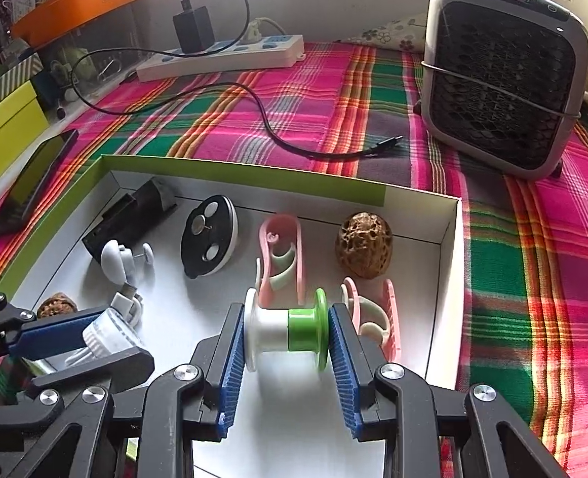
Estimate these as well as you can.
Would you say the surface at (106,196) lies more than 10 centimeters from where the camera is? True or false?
True
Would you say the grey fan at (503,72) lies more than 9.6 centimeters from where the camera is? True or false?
True
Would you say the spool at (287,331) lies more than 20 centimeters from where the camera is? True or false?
False
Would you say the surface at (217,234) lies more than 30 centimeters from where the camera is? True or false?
False
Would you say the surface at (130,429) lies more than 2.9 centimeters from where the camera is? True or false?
True
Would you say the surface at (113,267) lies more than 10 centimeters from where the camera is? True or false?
True
